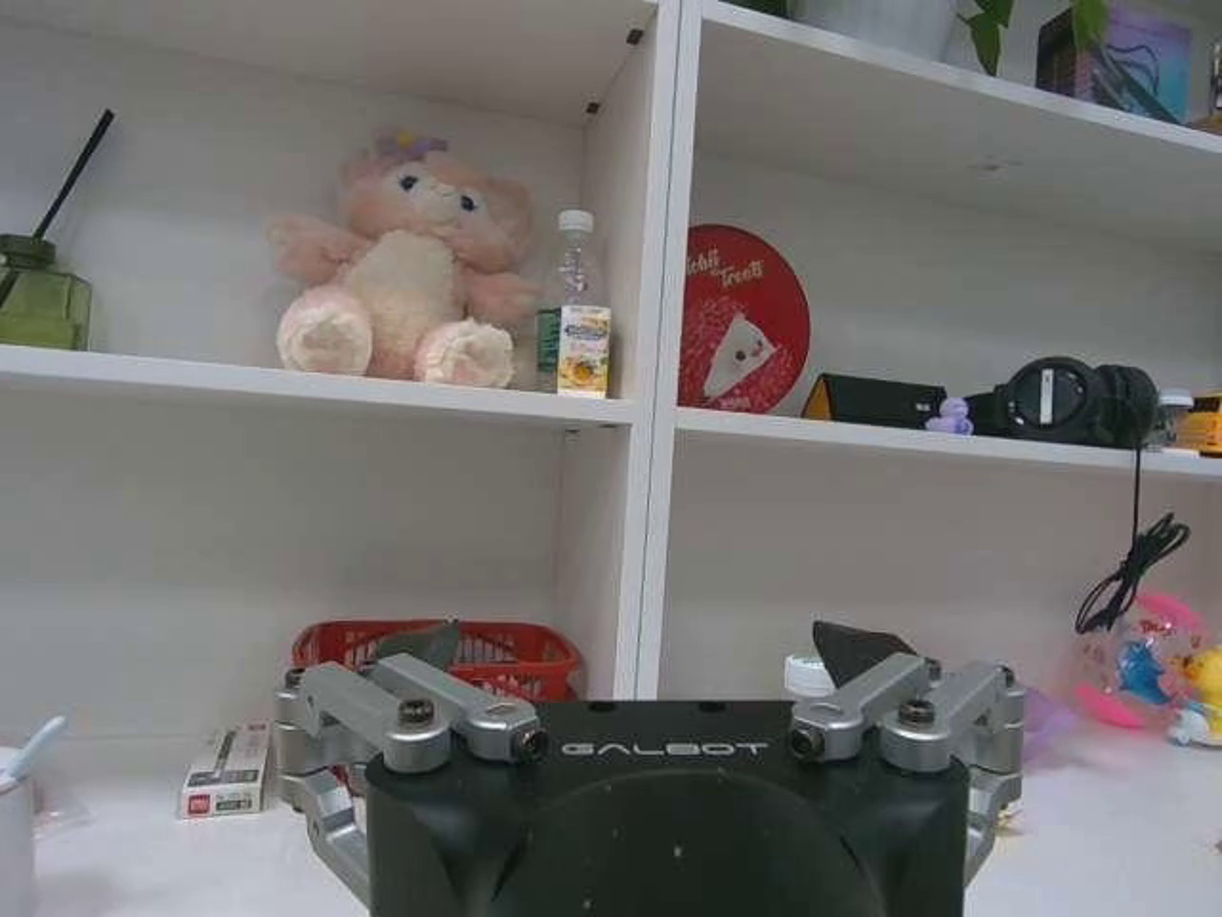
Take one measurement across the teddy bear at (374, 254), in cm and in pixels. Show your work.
Real size ~ 21.4 cm
Edges: (272, 245), (514, 267)
Apparent size = sqrt((514 - 272)**2 + (267 - 245)**2) = 243 px
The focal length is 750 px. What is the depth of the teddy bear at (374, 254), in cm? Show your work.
Depth = focal length * real size / apparent size = 750 * 21.4 / 243 = 66.0 cm
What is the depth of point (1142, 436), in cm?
76.8
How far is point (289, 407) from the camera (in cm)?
65.6
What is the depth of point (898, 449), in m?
0.666
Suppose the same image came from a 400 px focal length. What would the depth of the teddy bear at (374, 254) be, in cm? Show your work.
Depth = focal length * real size / apparent size = 400 * 21.4 / 243 = 35.2 cm
